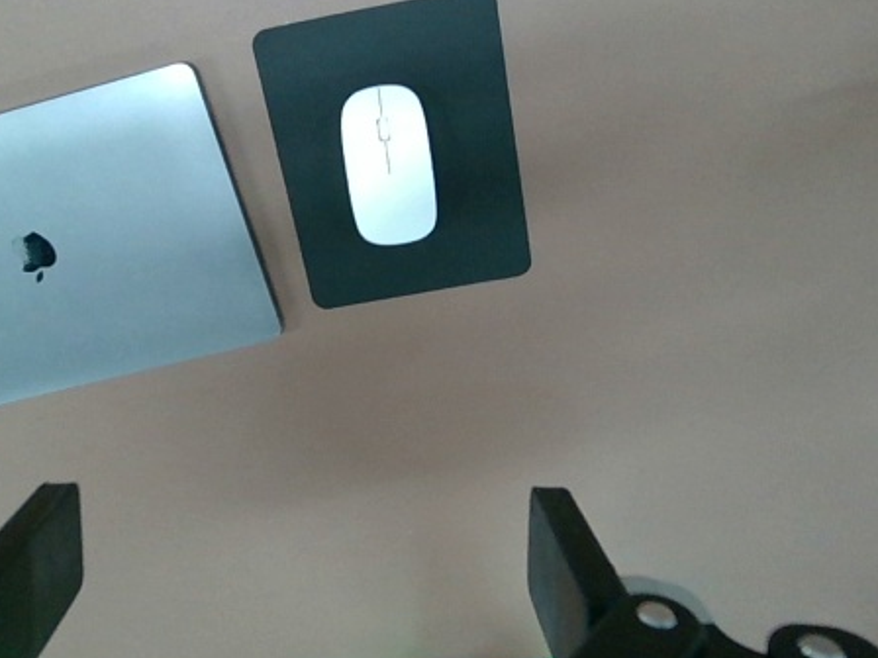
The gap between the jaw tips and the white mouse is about 0.358 metres.
